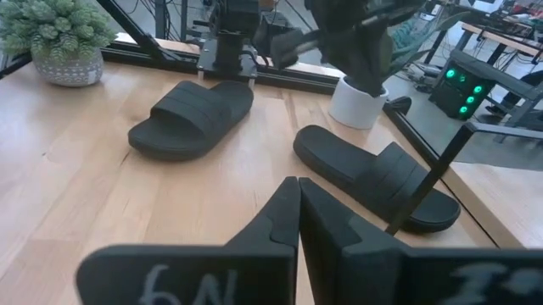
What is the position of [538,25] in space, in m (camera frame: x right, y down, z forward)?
(2.484, -1.166, 2.530)

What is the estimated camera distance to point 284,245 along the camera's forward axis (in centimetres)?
6.0

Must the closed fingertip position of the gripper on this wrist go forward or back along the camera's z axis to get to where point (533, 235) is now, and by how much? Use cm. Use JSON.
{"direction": "forward", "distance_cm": 4.9}

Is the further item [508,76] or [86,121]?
[508,76]

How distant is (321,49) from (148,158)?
0.830 feet

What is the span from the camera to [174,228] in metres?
0.281

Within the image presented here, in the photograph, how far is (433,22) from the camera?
0.426 metres

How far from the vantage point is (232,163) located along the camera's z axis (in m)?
0.378

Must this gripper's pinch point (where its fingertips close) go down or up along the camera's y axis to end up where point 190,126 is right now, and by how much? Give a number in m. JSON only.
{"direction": "up", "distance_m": 0.052}

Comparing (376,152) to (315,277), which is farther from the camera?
(376,152)

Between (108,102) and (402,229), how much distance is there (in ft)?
1.539

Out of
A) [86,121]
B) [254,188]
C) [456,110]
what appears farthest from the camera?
[456,110]

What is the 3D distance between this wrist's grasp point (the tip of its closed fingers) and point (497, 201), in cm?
15.6

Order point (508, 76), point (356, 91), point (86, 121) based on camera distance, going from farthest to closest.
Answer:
point (508, 76)
point (356, 91)
point (86, 121)

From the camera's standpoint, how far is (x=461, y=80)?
3.018 meters

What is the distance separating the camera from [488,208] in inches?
6.74

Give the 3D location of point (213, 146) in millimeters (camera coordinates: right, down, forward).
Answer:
(-79, -7, 389)

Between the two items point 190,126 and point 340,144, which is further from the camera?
point 340,144

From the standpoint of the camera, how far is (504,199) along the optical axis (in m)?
0.181

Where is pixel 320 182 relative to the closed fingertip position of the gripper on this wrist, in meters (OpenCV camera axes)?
(0.060, 0.024, 0.275)

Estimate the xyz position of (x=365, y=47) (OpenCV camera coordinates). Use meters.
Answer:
(0.106, -0.116, 0.302)

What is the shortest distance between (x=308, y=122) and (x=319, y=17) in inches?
9.13

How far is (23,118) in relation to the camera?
1.196 ft

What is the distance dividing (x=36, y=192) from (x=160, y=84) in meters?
0.294

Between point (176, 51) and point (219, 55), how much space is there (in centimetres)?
11.0

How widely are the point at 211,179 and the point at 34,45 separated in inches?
12.14

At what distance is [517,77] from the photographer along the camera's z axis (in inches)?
108.93
